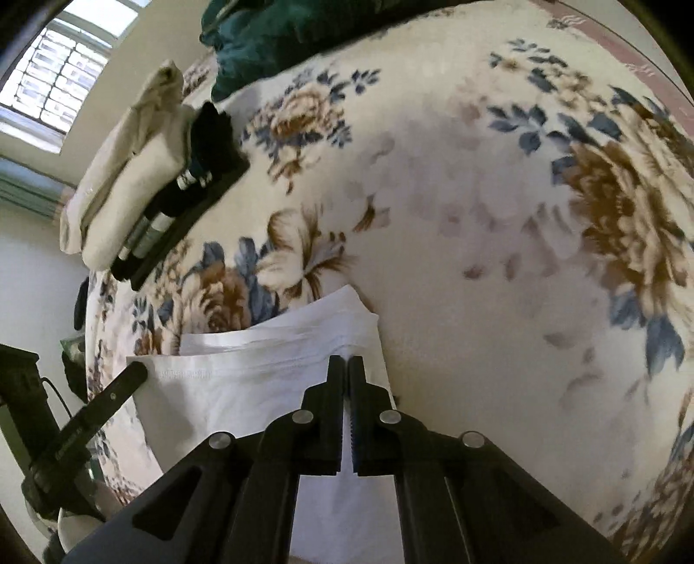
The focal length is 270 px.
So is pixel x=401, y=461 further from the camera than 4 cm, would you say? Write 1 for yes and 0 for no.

1

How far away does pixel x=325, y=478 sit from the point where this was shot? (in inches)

6.5

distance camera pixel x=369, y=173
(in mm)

217

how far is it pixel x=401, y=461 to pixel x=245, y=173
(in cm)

35.2

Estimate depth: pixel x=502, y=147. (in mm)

170

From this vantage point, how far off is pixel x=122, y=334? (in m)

0.377

